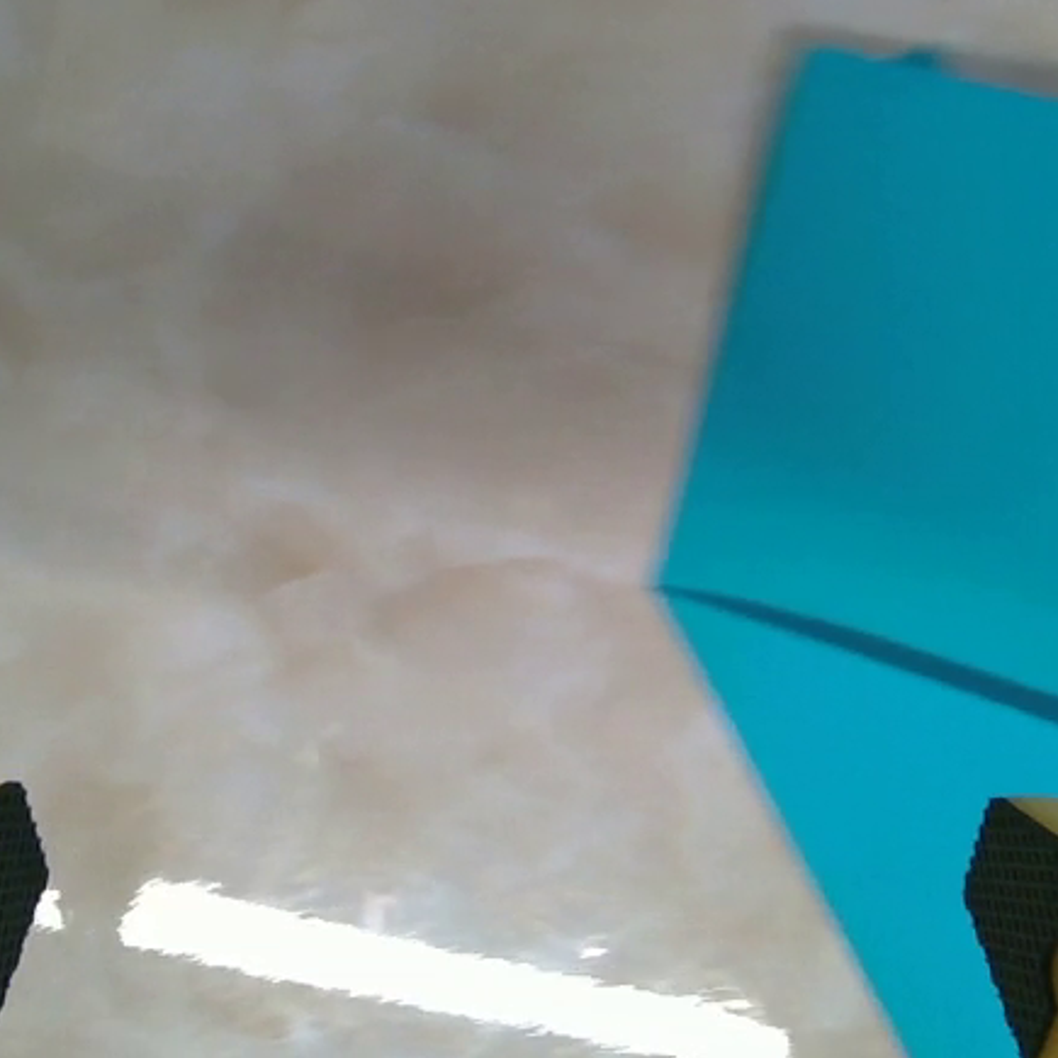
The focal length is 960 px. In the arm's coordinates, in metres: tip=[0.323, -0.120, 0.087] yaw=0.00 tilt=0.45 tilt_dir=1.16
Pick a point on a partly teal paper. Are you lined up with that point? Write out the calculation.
Partly teal paper: pixel (1003, 383)
Where the gripper would land: (421, 668)
Offset right in the image: about 0.109 m
Offset up in the image: about 0.051 m
Image right, in the arm's axes = (cos(yaw), sin(yaw)) = (cos(0.00), sin(0.00)) = (1.000, 0.000)
Image up, in the arm's axes = (-sin(yaw), cos(yaw)) = (0.000, 1.000)
Move = offset right * image right + offset up * image up = 0.109 * (1.000, 0.000) + 0.051 * (0.000, 1.000) = (0.109, 0.051) m
New position = tip + move = (0.323, -0.120) + (0.109, 0.051) = (0.432, -0.069) m
Distance to move = sqrt(0.109^2 + 0.051^2) = 0.120 m
Lined up (within 0.02 m)? 0.120 >= 0.02, so no
